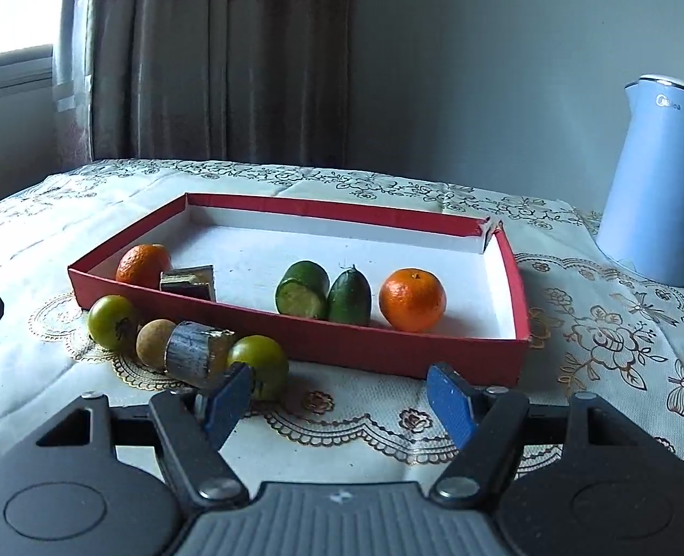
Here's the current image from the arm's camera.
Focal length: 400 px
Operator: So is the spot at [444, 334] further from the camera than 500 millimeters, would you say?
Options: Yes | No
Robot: No
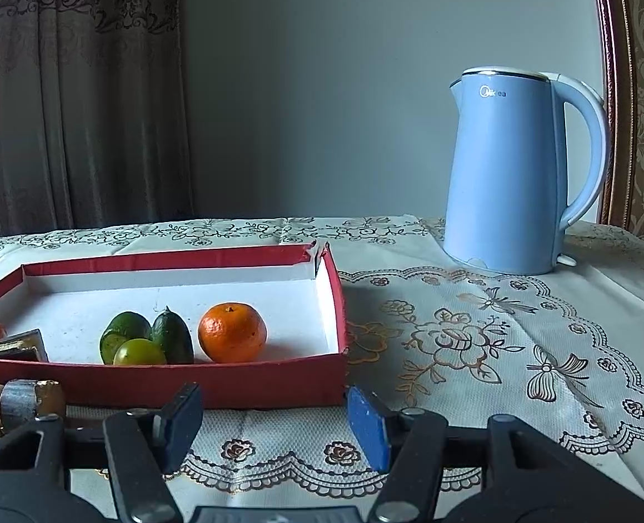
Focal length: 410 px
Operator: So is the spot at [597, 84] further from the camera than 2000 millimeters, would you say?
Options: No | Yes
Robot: No
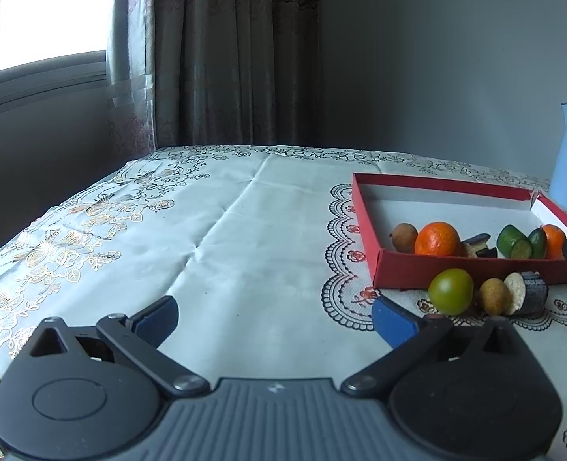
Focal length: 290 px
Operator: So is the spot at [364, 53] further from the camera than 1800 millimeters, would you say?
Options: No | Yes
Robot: No
